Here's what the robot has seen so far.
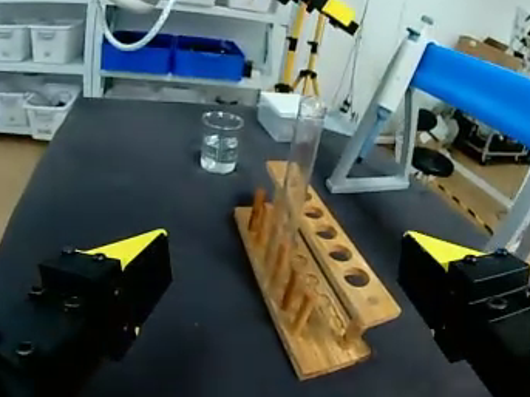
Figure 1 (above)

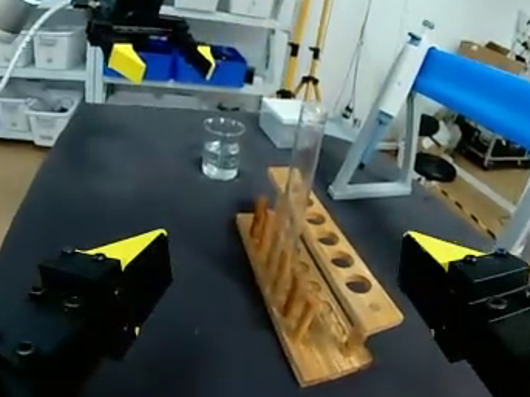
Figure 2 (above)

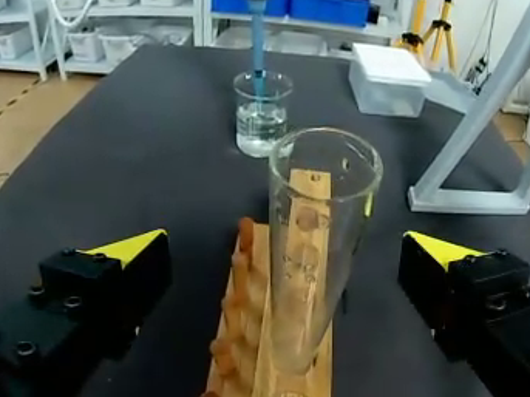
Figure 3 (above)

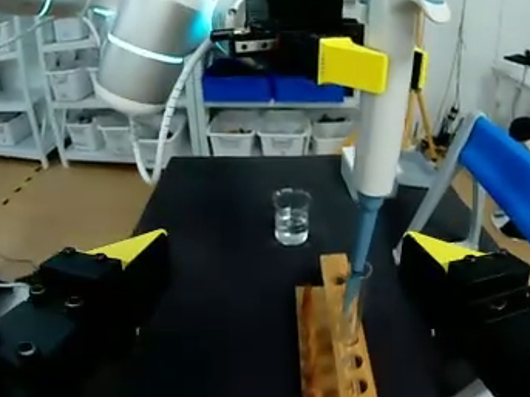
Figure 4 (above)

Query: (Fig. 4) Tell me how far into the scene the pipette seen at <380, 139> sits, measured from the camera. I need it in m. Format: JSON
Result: {"result_m": 0.17}
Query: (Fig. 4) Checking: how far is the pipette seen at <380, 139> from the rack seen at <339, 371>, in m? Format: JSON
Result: {"result_m": 0.25}
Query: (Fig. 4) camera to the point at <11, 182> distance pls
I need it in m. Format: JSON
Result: {"result_m": 2.05}
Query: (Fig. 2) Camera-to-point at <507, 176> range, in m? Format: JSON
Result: {"result_m": 2.71}
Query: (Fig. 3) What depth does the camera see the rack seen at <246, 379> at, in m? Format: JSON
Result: {"result_m": 0.19}
